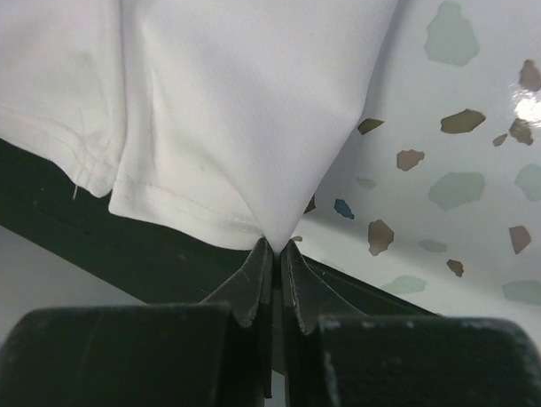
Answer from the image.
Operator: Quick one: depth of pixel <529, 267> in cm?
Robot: Around 13.8 cm
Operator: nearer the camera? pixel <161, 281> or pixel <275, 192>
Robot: Pixel <275, 192>
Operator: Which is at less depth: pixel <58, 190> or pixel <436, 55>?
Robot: Pixel <436, 55>
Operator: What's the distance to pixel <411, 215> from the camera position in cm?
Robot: Around 14.8 cm
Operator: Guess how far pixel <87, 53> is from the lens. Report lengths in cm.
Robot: Around 15.6 cm
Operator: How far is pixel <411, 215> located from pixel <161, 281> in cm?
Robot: Around 17.6 cm
